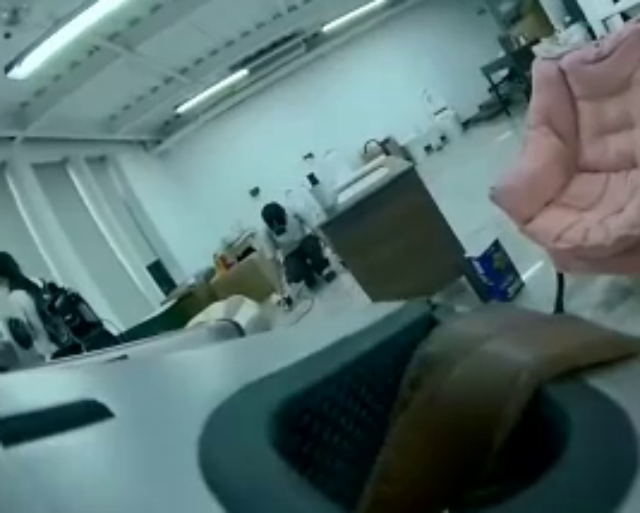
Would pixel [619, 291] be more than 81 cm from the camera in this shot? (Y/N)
Y
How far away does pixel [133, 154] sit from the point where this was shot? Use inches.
around 200 in
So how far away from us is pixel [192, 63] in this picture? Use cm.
around 431 cm
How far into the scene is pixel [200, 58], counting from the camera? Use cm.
around 427 cm
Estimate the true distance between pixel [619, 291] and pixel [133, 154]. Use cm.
around 572 cm
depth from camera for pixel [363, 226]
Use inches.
around 58 in
